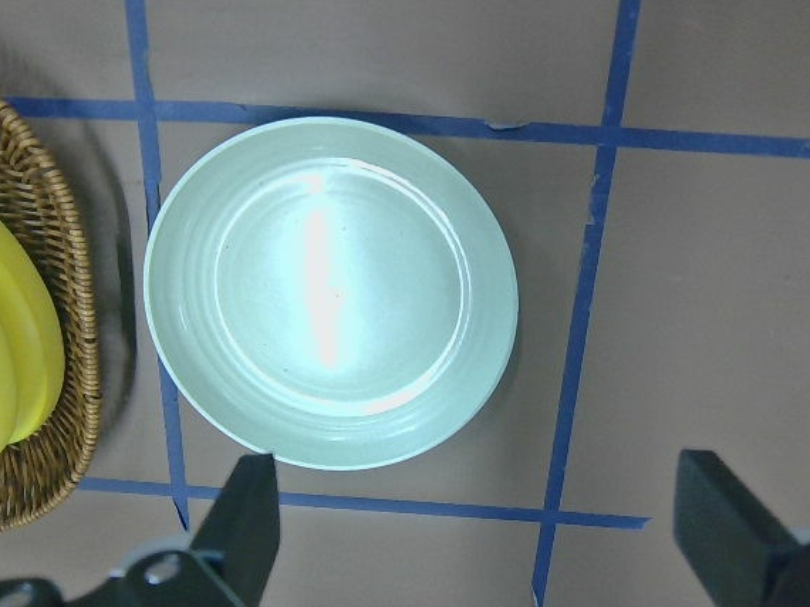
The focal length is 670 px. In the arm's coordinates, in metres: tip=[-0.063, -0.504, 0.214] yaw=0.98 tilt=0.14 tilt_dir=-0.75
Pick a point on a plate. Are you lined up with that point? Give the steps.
Plate: at (333, 283)
Where the gripper would land: (465, 251)
Error right in the picture ~ -0.073 m
Error up in the picture ~ -0.019 m
Picture right, in the arm's axes = (cos(yaw), sin(yaw)) = (cos(0.98), sin(0.98)) = (0.557, 0.830)
Picture up, in the arm's axes = (-sin(yaw), cos(yaw)) = (-0.830, 0.557)
Move = error right * picture right + error up * picture up = -0.073 * (0.557, 0.830) + (-0.019) * (-0.830, 0.557) = (-0.025, -0.071) m
Goal = tip + move = (-0.063, -0.504) + (-0.025, -0.071) = (-0.088, -0.575) m
Distance to move = sqrt((-0.025)**2 + (-0.071)**2) = 0.075 m
Lined up (within 0.02 m)? 0.075 >= 0.02, so no
